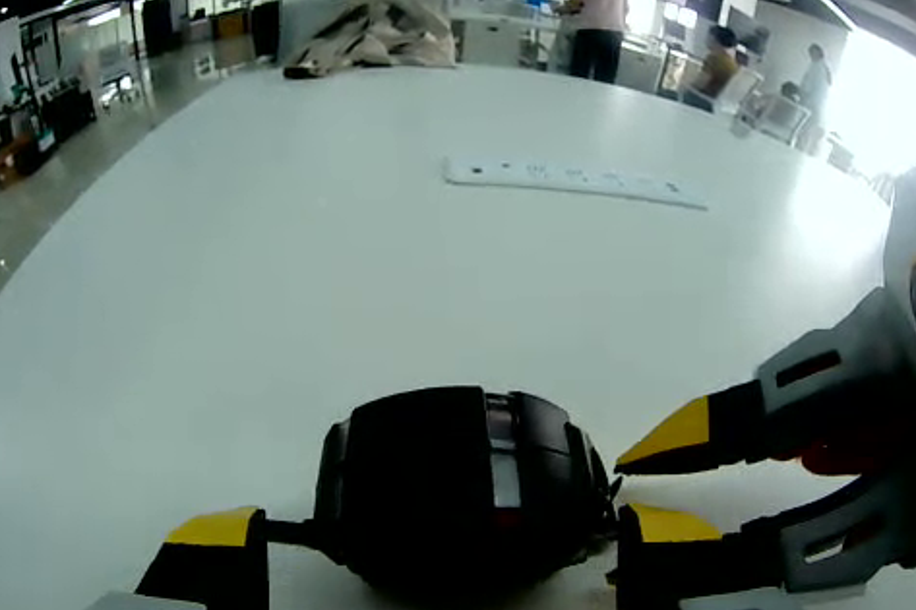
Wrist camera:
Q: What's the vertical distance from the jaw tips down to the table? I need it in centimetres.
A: 4.8cm
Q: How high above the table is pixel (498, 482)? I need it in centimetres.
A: 8.4cm
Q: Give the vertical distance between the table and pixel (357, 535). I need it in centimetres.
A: 7.4cm
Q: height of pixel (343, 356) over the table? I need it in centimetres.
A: 0.0cm
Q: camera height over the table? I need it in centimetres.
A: 17.0cm
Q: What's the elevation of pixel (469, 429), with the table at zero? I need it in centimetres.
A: 8.5cm
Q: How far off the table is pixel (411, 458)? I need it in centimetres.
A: 8.4cm
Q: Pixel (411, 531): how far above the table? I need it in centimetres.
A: 8.1cm
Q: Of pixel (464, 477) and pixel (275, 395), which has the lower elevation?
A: Pixel (275, 395)
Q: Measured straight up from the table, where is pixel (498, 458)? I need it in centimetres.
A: 8.4cm
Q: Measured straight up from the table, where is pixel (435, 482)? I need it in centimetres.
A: 8.5cm
